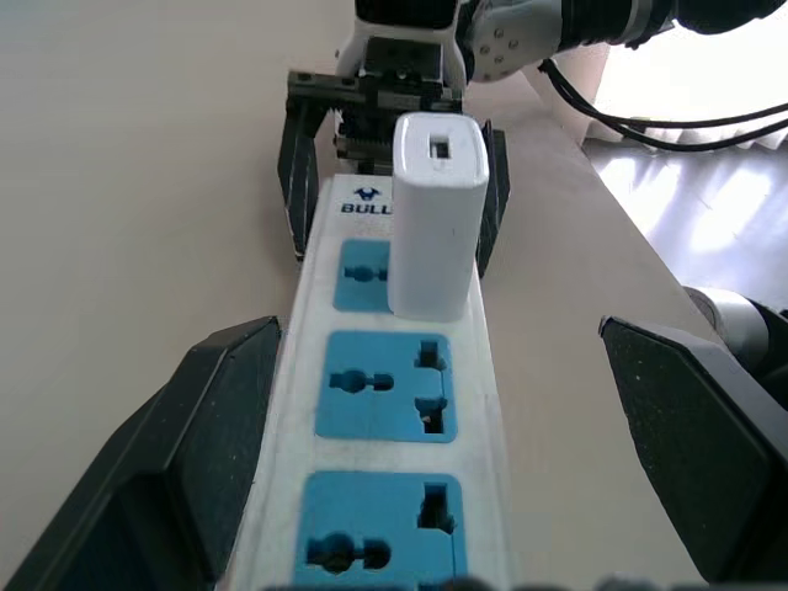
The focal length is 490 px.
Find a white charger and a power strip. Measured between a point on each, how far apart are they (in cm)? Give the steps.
White charger: pixel (441, 171), depth: about 10.7 cm
Power strip: pixel (382, 485), depth: about 10.0 cm
Difference in the image plane: about 6.8 cm
Depth difference = 10.7 - 10.0 = 0.7 cm
Distance = sqrt(difference in the image plane^2 + depth difference^2) = sqrt(6.8^2 + 0.7^2) = 6.8 cm
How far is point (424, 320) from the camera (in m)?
0.133
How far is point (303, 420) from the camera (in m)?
0.110
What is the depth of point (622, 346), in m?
0.096
